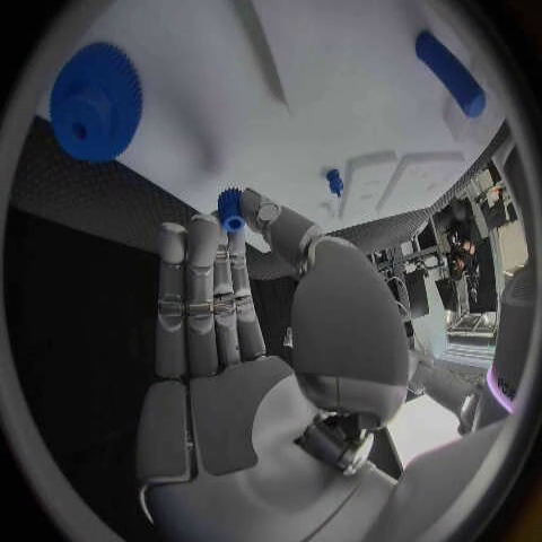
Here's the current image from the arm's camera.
Is it the case that the short blue peg at pixel (333, 182) lies farther from the camera than the surface at (329, 132)? True or false? (Use 'can't see it' if it's out of view.)

True

